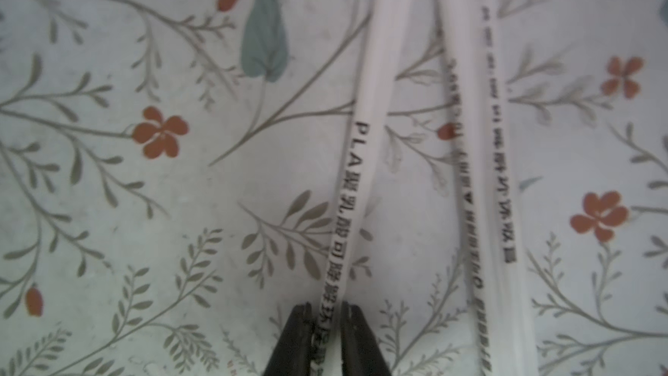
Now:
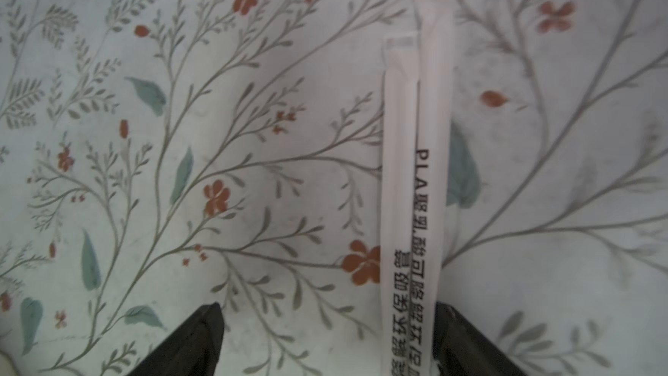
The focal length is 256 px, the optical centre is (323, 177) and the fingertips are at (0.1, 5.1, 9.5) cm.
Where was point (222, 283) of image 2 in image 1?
out of view
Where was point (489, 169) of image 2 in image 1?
[298, 41]
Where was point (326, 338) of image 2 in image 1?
[111, 217]
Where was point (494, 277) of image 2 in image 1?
[289, 157]
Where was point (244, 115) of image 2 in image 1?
out of view
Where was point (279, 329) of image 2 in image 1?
[52, 207]
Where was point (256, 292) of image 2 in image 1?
[21, 162]
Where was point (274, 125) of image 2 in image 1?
out of view
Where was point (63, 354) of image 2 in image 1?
out of view
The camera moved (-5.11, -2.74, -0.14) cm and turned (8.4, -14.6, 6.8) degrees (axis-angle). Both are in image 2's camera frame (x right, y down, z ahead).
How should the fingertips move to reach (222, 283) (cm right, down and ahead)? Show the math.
In image 1: out of view, so can't triangulate
Estimated depth ≈ 12.2 cm
Right of the camera ≈ -4.9 cm
Down from the camera ≈ 4.7 cm
Offset = (right, down, depth) - fingertips = (-4.9, 4.7, 12.2) - (0.1, 5.1, 9.5) = (-5.0, -0.4, 2.7) cm
Between the fingers? no
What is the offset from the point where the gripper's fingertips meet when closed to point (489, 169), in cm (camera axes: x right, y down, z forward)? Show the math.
In image 1: (298, 41)
Lens distortion: small
Corrected for the turn = (298, 41) rotated by (-8.4, 14.6, -6.8) degrees = (350, 86)
Shift in x = 350 - 489 = -139 px
Pixels from centre = 350 - 323 = 27 px
Depth = (focal length * move right - pixels from centre * move ahead) / shift = (256 * (-5.11) - 27 * (-0.14)) / (-139) = (-1308.16 - (-3.78)) / (-139) = -1304.38 / (-139) = 9.4 cm
Right of the camera = (x - centre x) * depth / focal length = (489 - 323) * 9.4 / 256 = 6.1 cm
Down from the camera = (y - centre y) * depth / focal length = (169 - 177) * 9.4 / 256 = -0.3 cm
Offset = (right, down, depth) - fingertips = (6.1, -0.3, 9.4) - (0.1, 5.1, 9.5) = (6.0, -5.4, -0.1) cm
Between the fingers? no
